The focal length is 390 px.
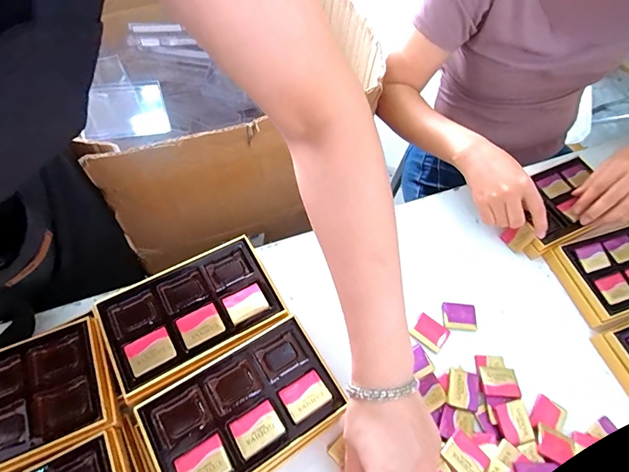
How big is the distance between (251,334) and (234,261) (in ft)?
0.278

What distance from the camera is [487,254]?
20.67 inches

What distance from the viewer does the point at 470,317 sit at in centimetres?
46.1

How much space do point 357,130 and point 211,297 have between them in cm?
23.2

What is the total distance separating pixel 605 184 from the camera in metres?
0.504

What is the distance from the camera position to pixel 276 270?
0.495 metres

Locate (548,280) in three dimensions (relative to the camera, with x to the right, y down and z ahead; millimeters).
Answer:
(305, 58, 500)

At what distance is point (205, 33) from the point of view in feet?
0.708

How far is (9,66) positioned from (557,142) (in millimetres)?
885

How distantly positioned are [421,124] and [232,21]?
1.361 ft

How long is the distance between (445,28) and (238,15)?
0.446 meters

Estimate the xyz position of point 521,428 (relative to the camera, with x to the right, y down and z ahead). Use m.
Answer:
(0.212, 0.198, 0.394)

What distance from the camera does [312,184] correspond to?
298 millimetres

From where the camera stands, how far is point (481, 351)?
44.7cm

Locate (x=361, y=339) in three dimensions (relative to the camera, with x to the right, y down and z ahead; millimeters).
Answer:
(36, 79, 298)

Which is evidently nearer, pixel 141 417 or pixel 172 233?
pixel 141 417

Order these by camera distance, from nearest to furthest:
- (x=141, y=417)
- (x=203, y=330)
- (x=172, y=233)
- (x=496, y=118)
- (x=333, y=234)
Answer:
1. (x=333, y=234)
2. (x=141, y=417)
3. (x=203, y=330)
4. (x=172, y=233)
5. (x=496, y=118)

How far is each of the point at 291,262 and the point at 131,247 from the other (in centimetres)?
27.3

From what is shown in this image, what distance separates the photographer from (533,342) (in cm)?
45.6

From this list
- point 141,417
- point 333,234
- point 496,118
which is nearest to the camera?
point 333,234

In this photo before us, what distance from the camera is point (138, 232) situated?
1.871ft

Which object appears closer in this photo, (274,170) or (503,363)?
(503,363)

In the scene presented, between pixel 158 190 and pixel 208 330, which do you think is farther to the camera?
pixel 158 190
